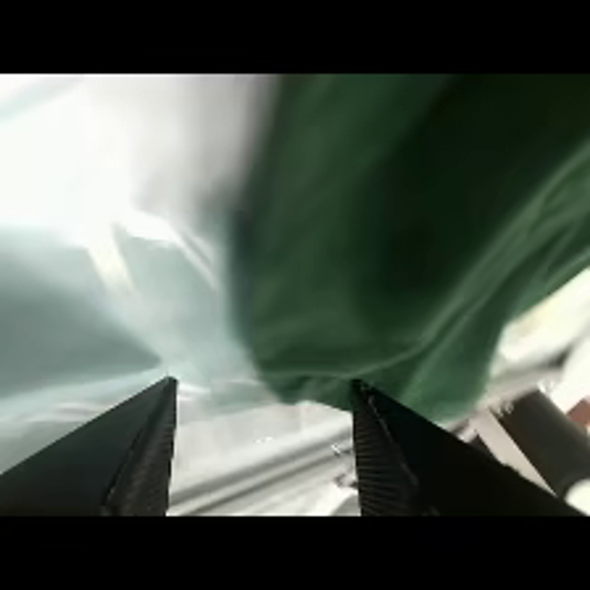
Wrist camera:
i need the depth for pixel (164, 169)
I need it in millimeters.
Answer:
Its depth is about 128 millimeters.
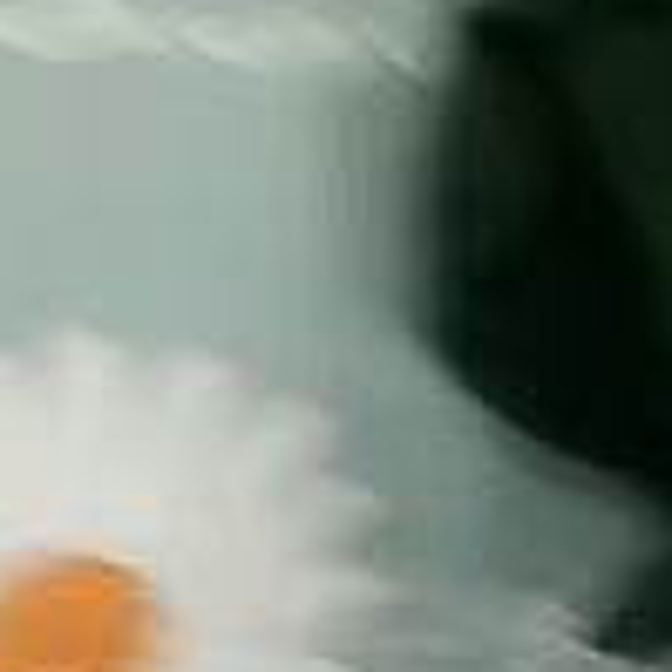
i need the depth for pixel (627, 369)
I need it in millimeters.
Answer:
Its depth is about 328 millimeters.
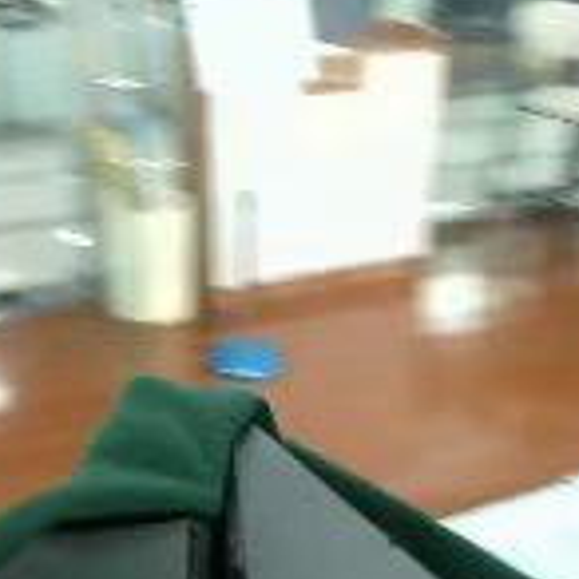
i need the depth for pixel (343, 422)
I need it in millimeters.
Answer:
Its depth is about 1324 millimeters.
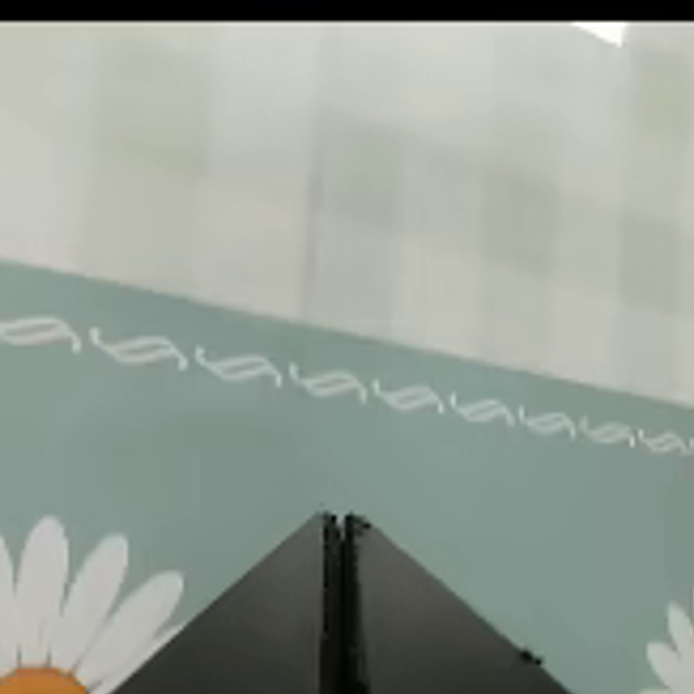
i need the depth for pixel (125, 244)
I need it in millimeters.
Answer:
Its depth is about 323 millimeters.
